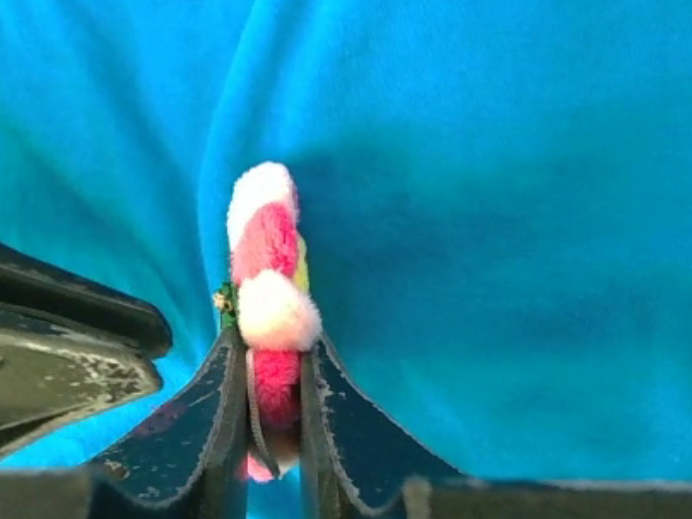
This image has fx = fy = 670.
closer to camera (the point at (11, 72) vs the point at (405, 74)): The point at (405, 74)
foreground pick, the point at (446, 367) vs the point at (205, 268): The point at (446, 367)
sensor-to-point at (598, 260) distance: 13.5 cm
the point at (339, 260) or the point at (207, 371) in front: The point at (207, 371)
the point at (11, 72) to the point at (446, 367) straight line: 17.1 cm
